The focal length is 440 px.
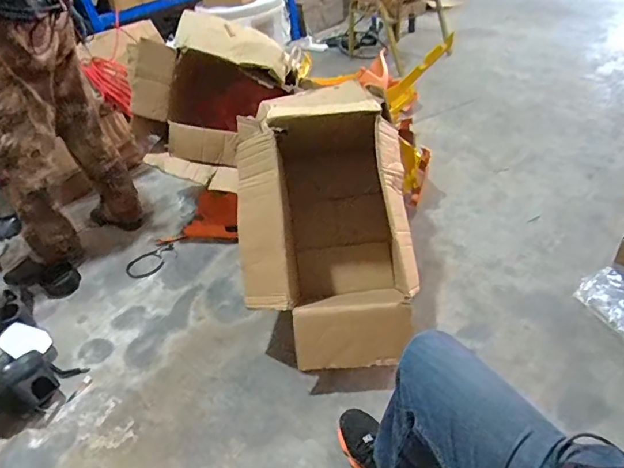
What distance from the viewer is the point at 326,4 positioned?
2479mm

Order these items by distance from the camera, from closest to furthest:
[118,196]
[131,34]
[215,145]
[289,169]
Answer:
[289,169]
[215,145]
[118,196]
[131,34]

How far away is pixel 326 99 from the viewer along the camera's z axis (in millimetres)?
1217

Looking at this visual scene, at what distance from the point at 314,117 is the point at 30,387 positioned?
999mm

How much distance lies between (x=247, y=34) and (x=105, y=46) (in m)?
1.246

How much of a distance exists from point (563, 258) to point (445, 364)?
0.982 meters

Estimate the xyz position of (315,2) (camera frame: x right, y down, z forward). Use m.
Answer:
(0.020, -1.324, 2.534)

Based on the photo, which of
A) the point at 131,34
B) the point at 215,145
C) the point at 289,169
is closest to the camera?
the point at 289,169

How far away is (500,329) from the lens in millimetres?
1222

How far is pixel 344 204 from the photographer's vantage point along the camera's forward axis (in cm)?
132.1

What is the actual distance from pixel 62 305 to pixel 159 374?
0.510m

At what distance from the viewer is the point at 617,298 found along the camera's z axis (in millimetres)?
1180

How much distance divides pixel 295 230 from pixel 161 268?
0.523 metres

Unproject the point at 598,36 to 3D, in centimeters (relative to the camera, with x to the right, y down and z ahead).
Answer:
(140.0, -96.8, 217.0)

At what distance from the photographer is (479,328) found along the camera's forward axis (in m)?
1.237

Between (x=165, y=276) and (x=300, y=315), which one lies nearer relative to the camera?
(x=300, y=315)

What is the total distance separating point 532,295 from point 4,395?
142.1 centimetres

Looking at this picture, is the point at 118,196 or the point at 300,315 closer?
the point at 300,315

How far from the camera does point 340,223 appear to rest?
137.1cm

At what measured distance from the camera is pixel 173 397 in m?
1.177

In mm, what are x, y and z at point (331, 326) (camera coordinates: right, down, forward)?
(46, 225, 1083)

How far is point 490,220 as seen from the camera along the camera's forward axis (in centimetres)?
146.0
